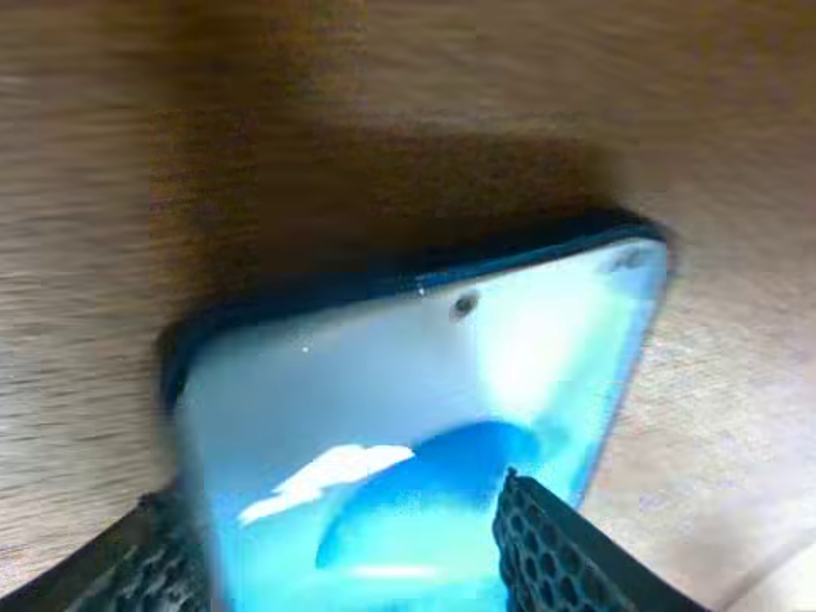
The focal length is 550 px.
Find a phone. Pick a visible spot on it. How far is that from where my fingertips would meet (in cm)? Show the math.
Where the fingertips would meet: pixel (362, 502), depth ≈ 9.5 cm
Phone: pixel (364, 391), depth ≈ 8.3 cm
Ahead = object depth - fingertip depth = 8.3 - 9.5 = -1.2 cm
Right of the fingertips ≈ 0.0 cm
Down from the fingertips ≈ -2.1 cm
Total distance = √(ahead² + right² + down²) = √((-1.2)² + 0.0² + (-2.1)²) = 2.4 cm
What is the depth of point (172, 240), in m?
0.070
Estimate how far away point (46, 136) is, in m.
0.060
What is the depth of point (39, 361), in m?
0.075
